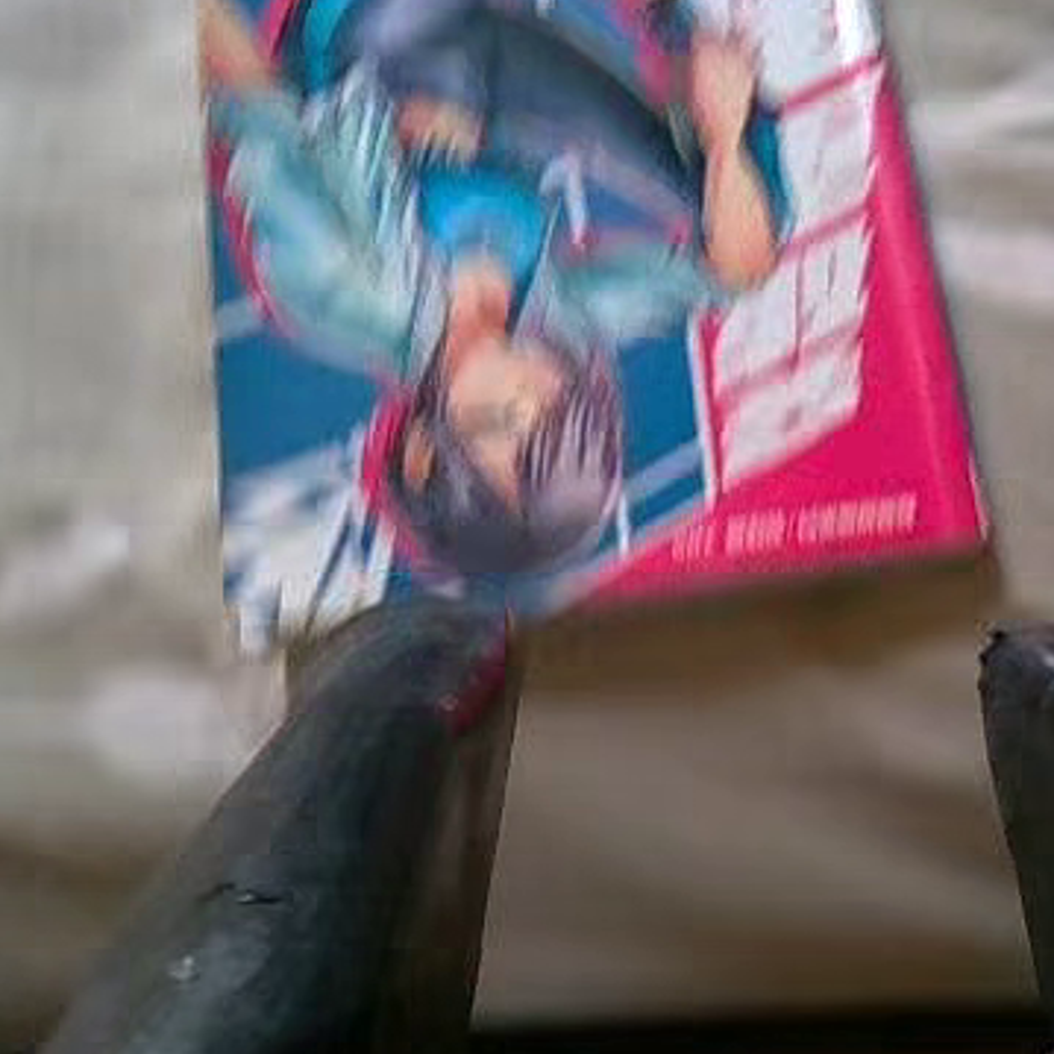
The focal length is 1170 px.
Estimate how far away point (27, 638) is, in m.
0.239
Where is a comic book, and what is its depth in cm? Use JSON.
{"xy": [585, 324], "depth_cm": 23.8}
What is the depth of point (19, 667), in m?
0.238
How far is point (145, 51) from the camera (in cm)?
26.8
